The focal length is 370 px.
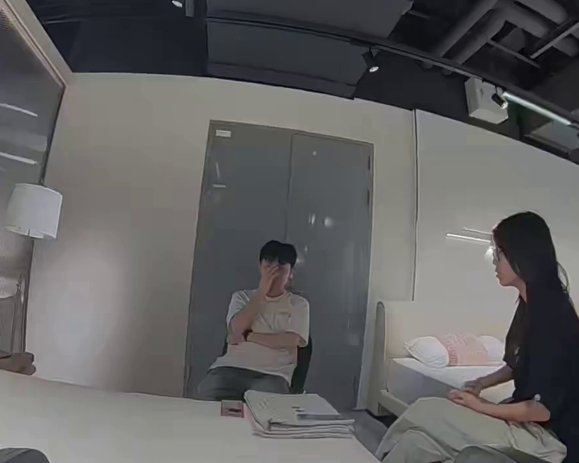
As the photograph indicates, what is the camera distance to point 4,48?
5.972 ft

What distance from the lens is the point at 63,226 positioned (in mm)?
2654

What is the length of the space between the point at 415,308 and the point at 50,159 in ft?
10.967

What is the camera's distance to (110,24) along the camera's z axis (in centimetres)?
303.8

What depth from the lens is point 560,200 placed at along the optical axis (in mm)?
3654

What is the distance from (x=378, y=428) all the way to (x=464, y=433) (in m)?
1.826

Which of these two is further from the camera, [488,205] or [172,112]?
[488,205]

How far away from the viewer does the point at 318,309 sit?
9.695 ft

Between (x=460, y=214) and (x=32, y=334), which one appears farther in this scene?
(x=460, y=214)

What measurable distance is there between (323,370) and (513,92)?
9.335ft

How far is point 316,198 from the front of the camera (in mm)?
3102

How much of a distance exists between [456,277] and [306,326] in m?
1.978

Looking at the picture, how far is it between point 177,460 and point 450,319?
9.116ft

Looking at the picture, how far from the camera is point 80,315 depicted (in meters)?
2.563

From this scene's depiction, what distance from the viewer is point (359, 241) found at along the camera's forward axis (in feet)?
10.197

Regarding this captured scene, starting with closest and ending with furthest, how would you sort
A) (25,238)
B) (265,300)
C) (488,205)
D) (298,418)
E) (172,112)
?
1. (298,418)
2. (265,300)
3. (25,238)
4. (172,112)
5. (488,205)

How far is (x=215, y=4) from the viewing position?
2.215 meters

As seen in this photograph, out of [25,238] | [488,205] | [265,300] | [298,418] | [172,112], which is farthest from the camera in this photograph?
[488,205]

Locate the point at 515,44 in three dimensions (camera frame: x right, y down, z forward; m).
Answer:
(2.578, -2.171, 3.437)

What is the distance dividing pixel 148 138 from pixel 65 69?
1049 mm

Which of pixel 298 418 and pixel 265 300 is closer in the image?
pixel 298 418

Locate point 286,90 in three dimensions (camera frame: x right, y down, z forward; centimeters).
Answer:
(-1.1, -126.9, 321.9)

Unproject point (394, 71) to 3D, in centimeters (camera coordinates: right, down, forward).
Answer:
(107.7, -163.7, 350.6)
